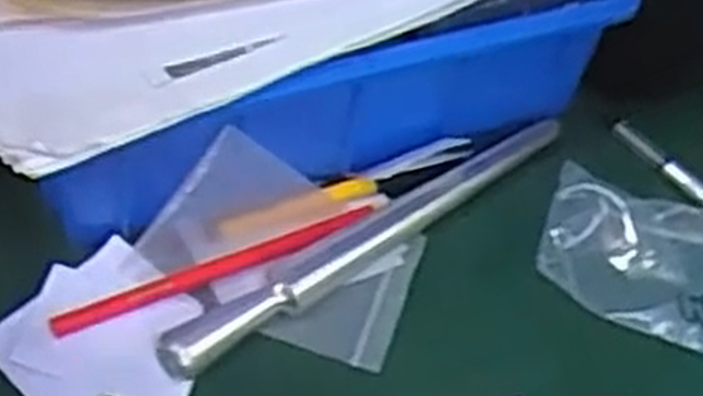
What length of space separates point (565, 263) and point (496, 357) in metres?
0.067

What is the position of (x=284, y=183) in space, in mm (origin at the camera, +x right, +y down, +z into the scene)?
(-33, -7, 557)

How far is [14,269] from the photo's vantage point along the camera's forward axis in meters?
0.577

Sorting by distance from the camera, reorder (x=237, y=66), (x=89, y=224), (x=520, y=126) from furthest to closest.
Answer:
1. (x=520, y=126)
2. (x=89, y=224)
3. (x=237, y=66)

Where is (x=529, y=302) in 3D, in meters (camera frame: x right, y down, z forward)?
(0.084, 0.049, 0.546)

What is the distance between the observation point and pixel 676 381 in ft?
1.715

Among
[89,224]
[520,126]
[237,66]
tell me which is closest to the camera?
[237,66]

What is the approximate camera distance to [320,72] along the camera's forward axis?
50.4 centimetres

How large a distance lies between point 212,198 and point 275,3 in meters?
0.093

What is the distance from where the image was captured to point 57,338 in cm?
49.4

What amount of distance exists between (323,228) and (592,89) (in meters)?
0.173

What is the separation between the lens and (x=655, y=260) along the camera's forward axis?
54.7cm

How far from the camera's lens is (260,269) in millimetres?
532

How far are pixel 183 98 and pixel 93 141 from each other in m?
0.047

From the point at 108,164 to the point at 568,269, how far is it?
22.2cm

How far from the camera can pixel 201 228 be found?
54.0cm

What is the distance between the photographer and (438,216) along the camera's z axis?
0.568m

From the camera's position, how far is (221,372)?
49.6 centimetres

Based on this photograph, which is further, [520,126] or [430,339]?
[520,126]

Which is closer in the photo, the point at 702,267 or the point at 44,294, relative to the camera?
the point at 44,294

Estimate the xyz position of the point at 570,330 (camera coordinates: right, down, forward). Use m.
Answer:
(0.102, 0.062, 0.537)

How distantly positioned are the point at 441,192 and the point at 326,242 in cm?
6.9
